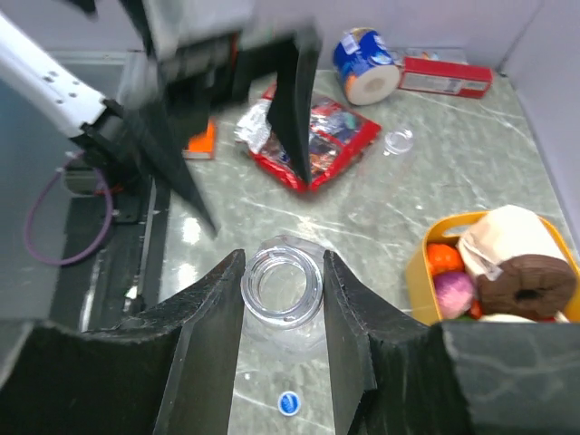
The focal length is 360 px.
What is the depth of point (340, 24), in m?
0.71
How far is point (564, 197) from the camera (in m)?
0.66
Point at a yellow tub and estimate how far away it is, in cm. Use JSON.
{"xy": [420, 283], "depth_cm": 49.2}
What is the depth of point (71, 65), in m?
0.71
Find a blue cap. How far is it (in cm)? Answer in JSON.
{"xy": [288, 402], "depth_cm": 48.7}
